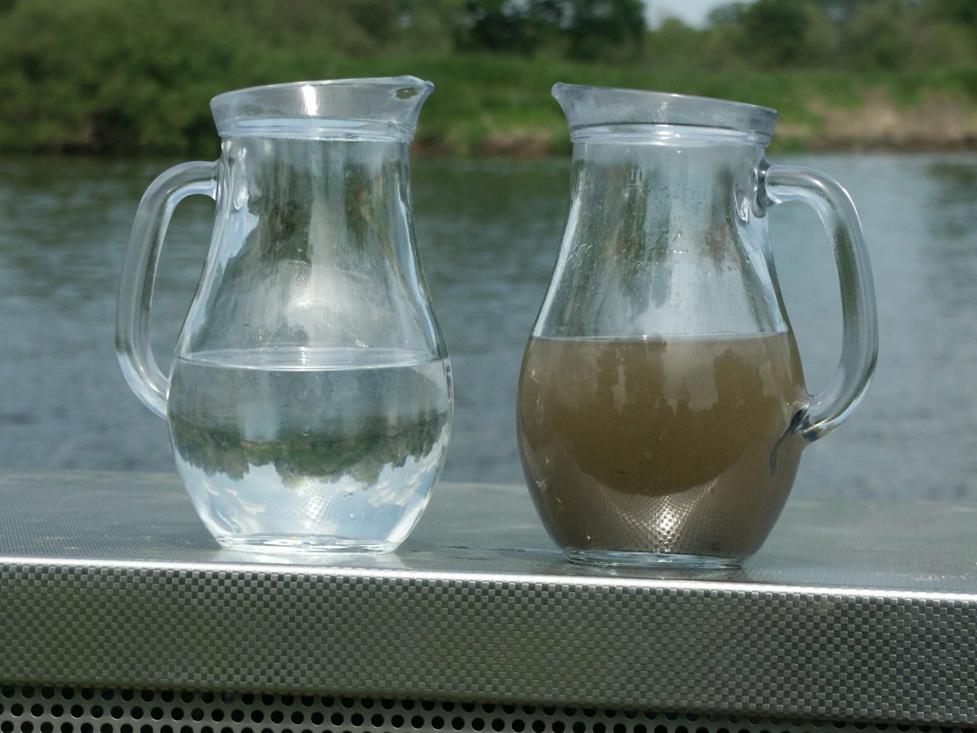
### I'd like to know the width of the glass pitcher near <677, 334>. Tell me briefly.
Something like 144 millimetres.

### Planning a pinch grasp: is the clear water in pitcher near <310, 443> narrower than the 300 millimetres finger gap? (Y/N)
Y

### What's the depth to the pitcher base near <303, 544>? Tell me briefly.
I'd say 845 millimetres.

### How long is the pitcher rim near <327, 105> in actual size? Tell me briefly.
Maybe 94 millimetres.

